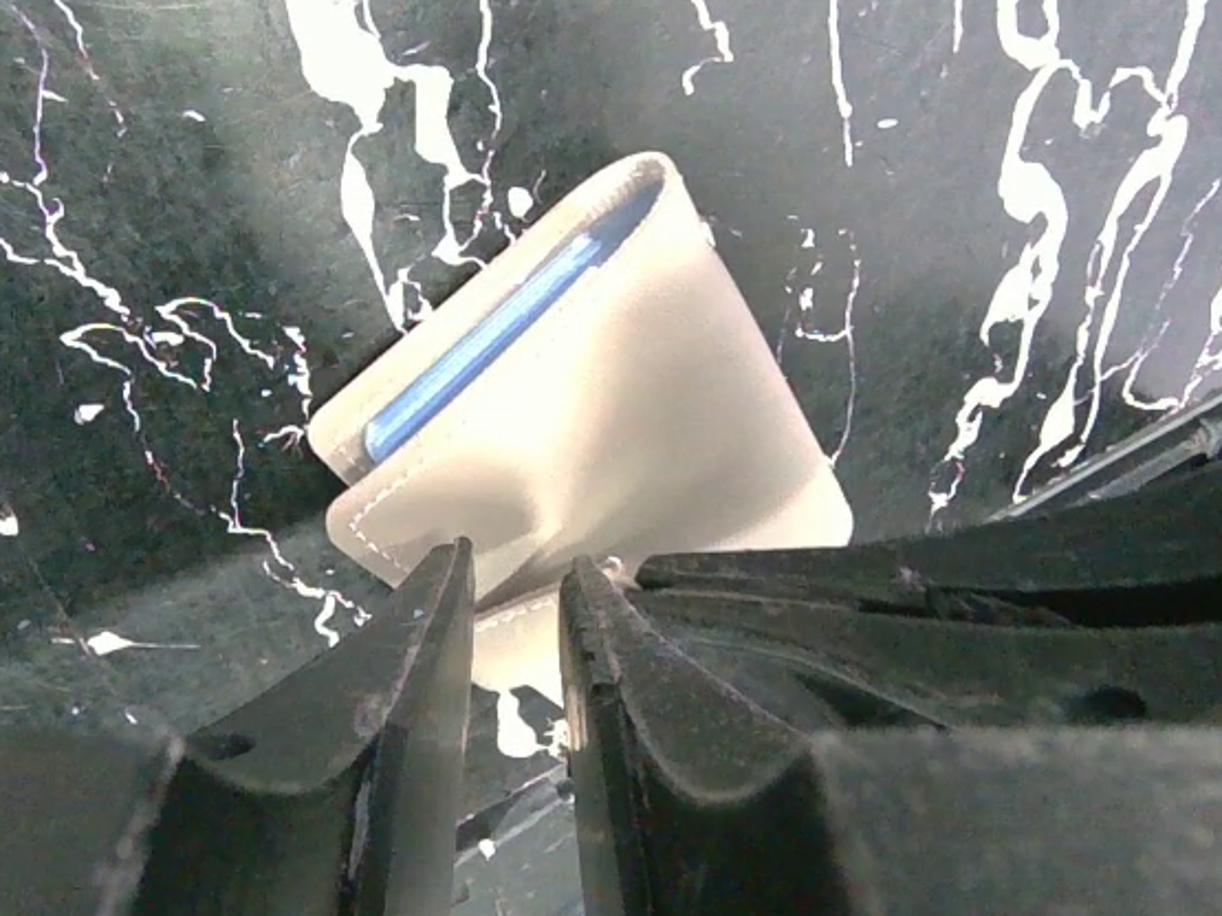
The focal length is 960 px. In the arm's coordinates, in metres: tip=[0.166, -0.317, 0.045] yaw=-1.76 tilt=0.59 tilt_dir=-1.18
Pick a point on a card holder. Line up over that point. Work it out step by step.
Card holder: at (622, 443)
Going straight down, the gripper lands at: (494, 548)
Offset right in the image ≈ 0.023 m
Offset up in the image ≈ 0.014 m
Image right, in the arm's axes = (cos(yaw), sin(yaw)) = (cos(-1.76), sin(-1.76)) = (-0.188, -0.982)
Image up, in the arm's axes = (-sin(yaw), cos(yaw)) = (0.982, -0.188)
Move = offset right * image right + offset up * image up = 0.023 * (-0.188, -0.982) + 0.014 * (0.982, -0.188) = (0.009, -0.025) m
Goal = tip + move = (0.166, -0.317) + (0.009, -0.025) = (0.175, -0.342) m
Distance to move = sqrt(0.009^2 + (-0.025)^2) = 0.027 m
Lined up before moving (within 0.02 m)? 0.027 >= 0.02, so no
